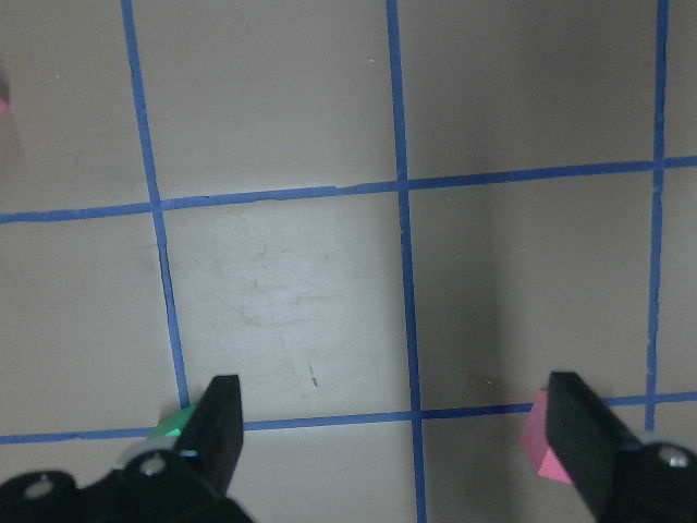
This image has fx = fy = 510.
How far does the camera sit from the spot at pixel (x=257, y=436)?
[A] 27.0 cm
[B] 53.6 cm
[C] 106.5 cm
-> [B]
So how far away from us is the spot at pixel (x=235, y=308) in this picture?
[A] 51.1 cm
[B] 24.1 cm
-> [A]
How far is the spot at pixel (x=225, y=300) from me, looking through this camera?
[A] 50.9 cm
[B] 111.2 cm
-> [A]
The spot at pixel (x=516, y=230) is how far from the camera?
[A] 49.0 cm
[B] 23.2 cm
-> [A]
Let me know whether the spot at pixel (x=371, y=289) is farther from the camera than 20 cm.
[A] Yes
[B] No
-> [A]
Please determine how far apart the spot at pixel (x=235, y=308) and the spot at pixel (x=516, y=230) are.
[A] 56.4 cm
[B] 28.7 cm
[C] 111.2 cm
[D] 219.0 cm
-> [B]
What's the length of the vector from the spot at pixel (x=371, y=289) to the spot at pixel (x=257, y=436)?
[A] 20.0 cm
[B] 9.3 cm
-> [A]
